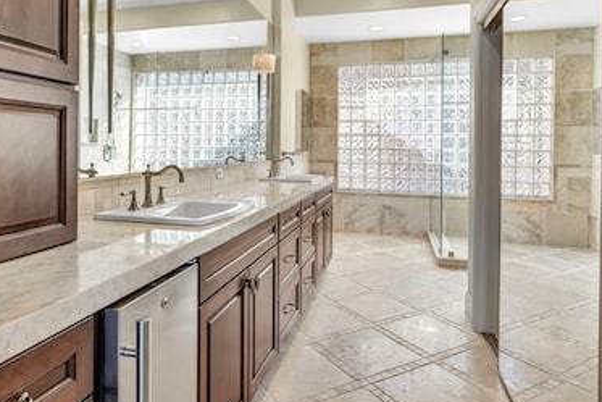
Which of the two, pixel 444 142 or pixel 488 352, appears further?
pixel 444 142

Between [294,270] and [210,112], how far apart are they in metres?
1.17

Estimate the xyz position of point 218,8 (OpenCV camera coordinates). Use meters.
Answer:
(-0.58, -1.35, 2.88)

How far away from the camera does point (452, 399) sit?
89.5 inches

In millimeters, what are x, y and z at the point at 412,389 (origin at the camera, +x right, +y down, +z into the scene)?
(547, 924, 2340)

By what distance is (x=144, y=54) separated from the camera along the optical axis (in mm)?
2019

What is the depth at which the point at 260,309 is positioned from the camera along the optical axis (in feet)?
6.75

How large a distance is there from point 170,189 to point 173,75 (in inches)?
25.6

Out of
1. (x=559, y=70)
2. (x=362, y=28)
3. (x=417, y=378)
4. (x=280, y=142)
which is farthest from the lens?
(x=362, y=28)

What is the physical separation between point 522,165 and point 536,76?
1.56 feet

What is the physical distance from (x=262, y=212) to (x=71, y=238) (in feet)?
2.81

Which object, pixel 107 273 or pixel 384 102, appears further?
pixel 384 102

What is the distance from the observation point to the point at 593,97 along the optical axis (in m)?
1.43

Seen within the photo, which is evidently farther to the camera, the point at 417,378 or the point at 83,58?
the point at 417,378

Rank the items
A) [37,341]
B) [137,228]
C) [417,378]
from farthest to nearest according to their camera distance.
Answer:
[417,378] > [137,228] > [37,341]

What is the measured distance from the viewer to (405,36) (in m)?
5.42

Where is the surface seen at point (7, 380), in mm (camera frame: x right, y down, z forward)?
(-478, 285, 720)

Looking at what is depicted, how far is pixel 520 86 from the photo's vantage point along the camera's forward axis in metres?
2.31

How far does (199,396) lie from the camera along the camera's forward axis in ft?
4.76

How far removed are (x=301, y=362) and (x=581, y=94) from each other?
1904 millimetres

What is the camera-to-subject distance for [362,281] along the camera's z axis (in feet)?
13.1

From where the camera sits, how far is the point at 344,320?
10.3 feet

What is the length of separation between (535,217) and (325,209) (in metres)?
1.81
